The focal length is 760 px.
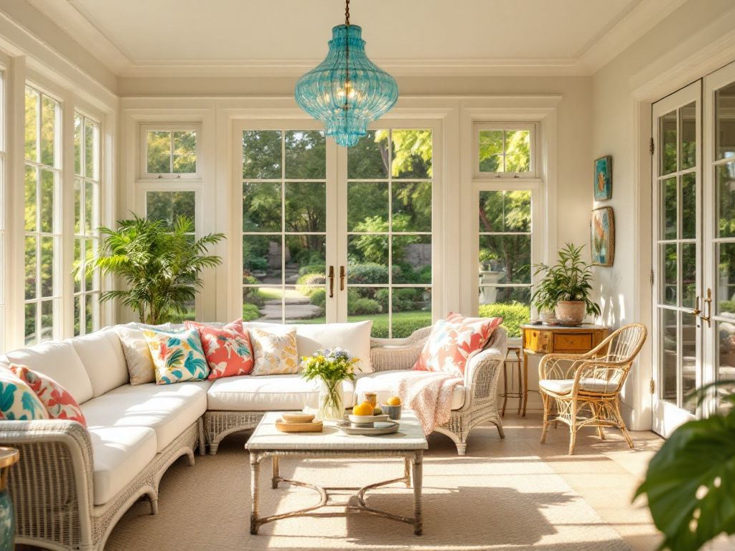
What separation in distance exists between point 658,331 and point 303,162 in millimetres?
3206

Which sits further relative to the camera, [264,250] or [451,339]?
[264,250]

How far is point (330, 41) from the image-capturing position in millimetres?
4424

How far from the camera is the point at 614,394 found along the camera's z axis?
5.18m

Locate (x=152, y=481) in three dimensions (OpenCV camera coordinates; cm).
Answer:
(-108, 104, 380)

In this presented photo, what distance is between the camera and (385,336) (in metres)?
6.77

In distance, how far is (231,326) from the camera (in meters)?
5.81

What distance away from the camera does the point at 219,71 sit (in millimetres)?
6511

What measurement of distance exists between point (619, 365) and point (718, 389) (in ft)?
2.70

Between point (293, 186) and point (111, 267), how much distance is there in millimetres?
1741

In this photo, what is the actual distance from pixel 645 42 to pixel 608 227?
4.66ft

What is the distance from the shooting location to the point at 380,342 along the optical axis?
6.16m

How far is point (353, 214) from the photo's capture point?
22.2ft

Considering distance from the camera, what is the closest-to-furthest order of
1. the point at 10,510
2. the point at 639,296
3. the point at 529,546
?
1. the point at 10,510
2. the point at 529,546
3. the point at 639,296

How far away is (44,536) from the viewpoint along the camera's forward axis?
9.87 feet

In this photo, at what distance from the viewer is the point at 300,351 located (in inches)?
233

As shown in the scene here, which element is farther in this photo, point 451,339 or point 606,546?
point 451,339

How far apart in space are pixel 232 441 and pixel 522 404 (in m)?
2.51

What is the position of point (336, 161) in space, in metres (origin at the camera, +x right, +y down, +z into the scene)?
(-0.27, -1.00, 6.70)

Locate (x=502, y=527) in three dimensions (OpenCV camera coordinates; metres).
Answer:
(0.63, 1.19, 3.63)

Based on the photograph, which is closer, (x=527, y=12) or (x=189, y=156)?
(x=527, y=12)

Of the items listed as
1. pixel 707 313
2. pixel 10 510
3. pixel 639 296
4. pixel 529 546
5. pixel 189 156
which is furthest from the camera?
pixel 189 156

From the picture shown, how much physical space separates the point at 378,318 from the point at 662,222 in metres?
2.47
